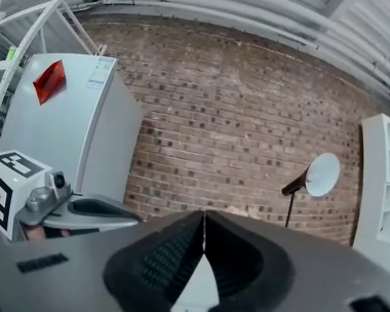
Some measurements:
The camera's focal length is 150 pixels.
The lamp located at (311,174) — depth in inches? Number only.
18.2

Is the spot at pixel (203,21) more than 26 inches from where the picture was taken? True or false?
true

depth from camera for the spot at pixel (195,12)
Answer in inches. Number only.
44.6

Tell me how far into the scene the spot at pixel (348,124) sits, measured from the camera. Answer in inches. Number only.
46.0

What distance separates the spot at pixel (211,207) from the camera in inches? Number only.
42.2

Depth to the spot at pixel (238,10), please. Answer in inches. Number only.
36.7

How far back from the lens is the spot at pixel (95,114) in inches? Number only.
19.0

